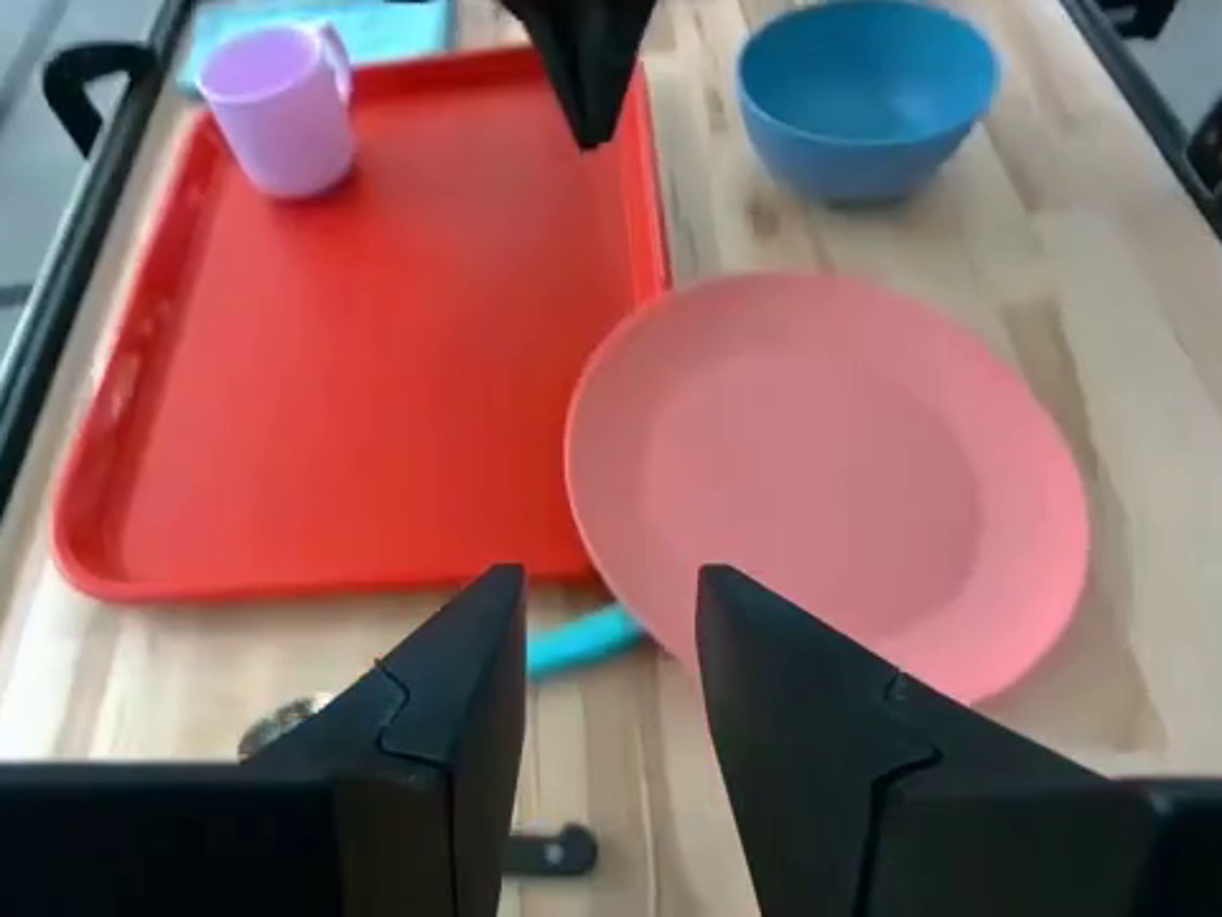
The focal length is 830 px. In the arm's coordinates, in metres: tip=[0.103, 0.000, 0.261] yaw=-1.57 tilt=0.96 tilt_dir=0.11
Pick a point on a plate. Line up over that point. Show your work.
Plate: pixel (810, 441)
Going straight down, the gripper lands at: (679, 893)
Error right in the image ≈ 0.088 m
Error up in the image ≈ 0.213 m
Image right, in the arm's axes = (cos(yaw), sin(yaw)) = (cos(-1.57), sin(-1.57)) = (0.001, -1.000)
Image up, in the arm's axes = (-sin(yaw), cos(yaw)) = (1.000, 0.001)
Move = error right * image right + error up * image up = 0.088 * (0.001, -1.000) + 0.213 * (1.000, 0.001) = (0.213, -0.088) m
Goal = tip + move = (0.103, 0.000) + (0.213, -0.088) = (0.316, -0.088) m
Distance to move = sqrt(0.213^2 + (-0.088)^2) = 0.230 m
Lined up before the move (within 0.02 m)? 0.230 >= 0.02, so no
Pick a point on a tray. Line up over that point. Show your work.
Tray: pixel (319, 449)
Going straight down, the gripper lands at: (679, 893)
Error right in the image ≈ -0.184 m
Error up in the image ≈ 0.230 m
Image right, in the arm's axes = (cos(yaw), sin(yaw)) = (cos(-1.57), sin(-1.57)) = (0.001, -1.000)
Image up, in the arm's axes = (-sin(yaw), cos(yaw)) = (1.000, 0.001)
Move = error right * image right + error up * image up = -0.184 * (0.001, -1.000) + 0.230 * (1.000, 0.001) = (0.230, 0.184) m
Goal = tip + move = (0.103, 0.000) + (0.230, 0.184) = (0.333, 0.184) m
Distance to move = sqrt(0.230^2 + 0.184^2) = 0.295 m
Lined up before the move (within 0.02 m)? 0.295 >= 0.02, so no
